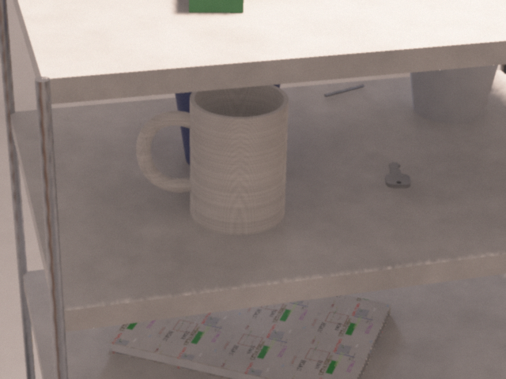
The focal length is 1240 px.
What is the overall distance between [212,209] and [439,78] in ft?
0.830

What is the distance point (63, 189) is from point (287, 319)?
0.226 metres

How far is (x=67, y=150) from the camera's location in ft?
3.122

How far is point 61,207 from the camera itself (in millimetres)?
871

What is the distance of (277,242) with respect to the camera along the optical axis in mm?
834

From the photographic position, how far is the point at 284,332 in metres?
0.991

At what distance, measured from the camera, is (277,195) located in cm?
84.3

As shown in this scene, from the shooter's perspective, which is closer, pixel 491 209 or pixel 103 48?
pixel 103 48

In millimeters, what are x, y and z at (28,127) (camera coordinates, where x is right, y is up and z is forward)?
(-179, 49, 987)

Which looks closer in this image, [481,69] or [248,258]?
[248,258]

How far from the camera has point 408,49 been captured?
735mm

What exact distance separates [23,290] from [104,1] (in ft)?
1.226

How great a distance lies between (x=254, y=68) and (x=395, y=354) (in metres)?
0.356

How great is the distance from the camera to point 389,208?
2.887ft

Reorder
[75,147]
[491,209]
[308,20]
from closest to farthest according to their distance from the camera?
[308,20], [491,209], [75,147]

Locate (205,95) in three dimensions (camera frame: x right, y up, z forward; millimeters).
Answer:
(-32, 64, 851)

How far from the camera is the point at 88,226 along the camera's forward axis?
84.8 cm
